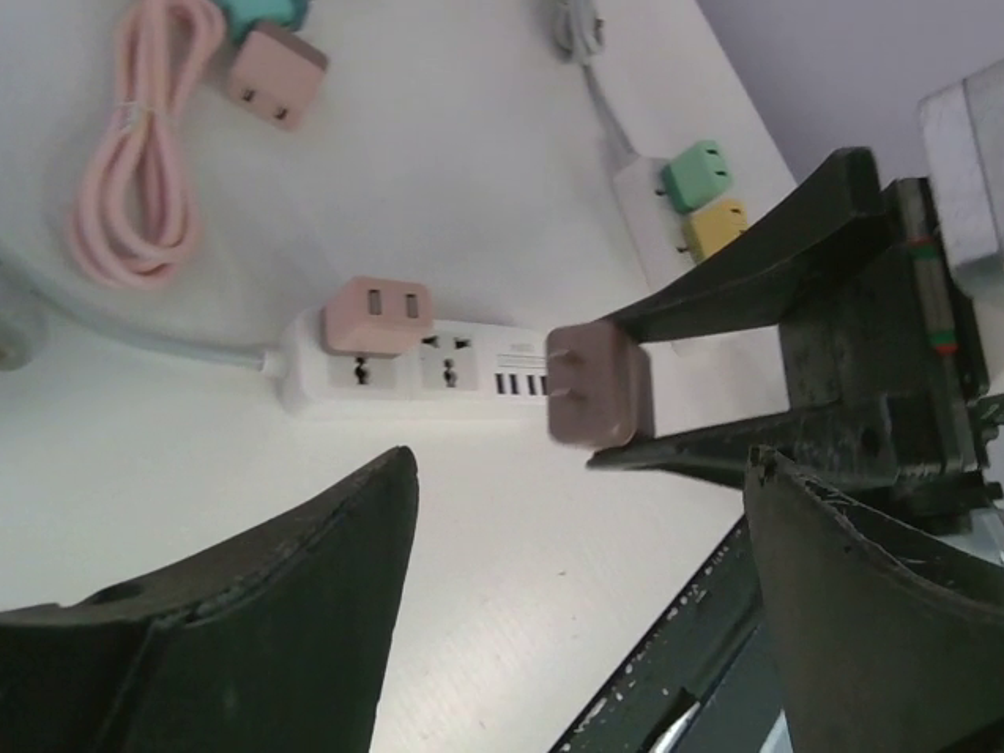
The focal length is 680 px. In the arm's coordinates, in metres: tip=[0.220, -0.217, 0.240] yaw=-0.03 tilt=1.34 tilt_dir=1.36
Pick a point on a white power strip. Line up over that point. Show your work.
White power strip: pixel (468, 375)
Going straight down, the gripper lands at: (285, 564)
Error right in the picture ≈ 0.073 m
Error up in the picture ≈ 0.105 m
Picture right, in the arm's axes = (cos(yaw), sin(yaw)) = (cos(-0.03), sin(-0.03)) = (1.000, -0.030)
Picture up, in the arm's axes = (-sin(yaw), cos(yaw)) = (0.030, 1.000)
Move = error right · picture right + error up · picture up = 0.073 · (1.000, -0.030) + 0.105 · (0.030, 1.000) = (0.076, 0.103) m
New position = tip + move = (0.220, -0.217) + (0.076, 0.103) = (0.296, -0.114) m
Distance to move = √(0.076² + 0.103²) = 0.128 m
Lined up to begin with (within 0.02 m)? 0.128 ≥ 0.02, so no
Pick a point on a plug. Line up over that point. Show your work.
Plug: pixel (279, 68)
Going straight down, the gripper lands at: (285, 564)
Error right in the picture ≈ -0.054 m
Error up in the picture ≈ 0.255 m
Picture right, in the arm's axes = (cos(yaw), sin(yaw)) = (cos(-0.03), sin(-0.03)) = (1.000, -0.030)
Picture up, in the arm's axes = (-sin(yaw), cos(yaw)) = (0.030, 1.000)
Move = error right · picture right + error up · picture up = -0.054 · (1.000, -0.030) + 0.255 · (0.030, 1.000) = (-0.046, 0.257) m
New position = tip + move = (0.220, -0.217) + (-0.046, 0.257) = (0.174, 0.040) m
Distance to move = √((-0.046)² + 0.257²) = 0.261 m
Lined up to begin with (within 0.02 m)? 0.261 ≥ 0.02, so no
